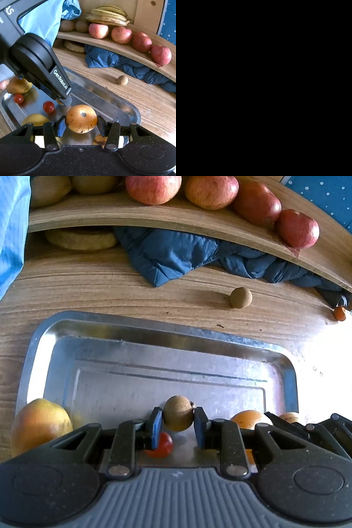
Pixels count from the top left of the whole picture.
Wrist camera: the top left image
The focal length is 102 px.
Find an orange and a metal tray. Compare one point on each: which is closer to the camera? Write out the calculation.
Orange: at (81, 119), depth ≈ 12.8 cm
Metal tray: at (127, 108), depth ≈ 20.3 cm
Compare the depths: 12.8 < 20.3
Answer: orange
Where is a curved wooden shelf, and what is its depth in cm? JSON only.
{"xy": [121, 46], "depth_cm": 27.2}
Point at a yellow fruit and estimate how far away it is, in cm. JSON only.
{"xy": [36, 120], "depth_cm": 13.6}
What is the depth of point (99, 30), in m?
0.259
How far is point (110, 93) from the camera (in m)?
0.222
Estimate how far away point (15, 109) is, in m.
0.203
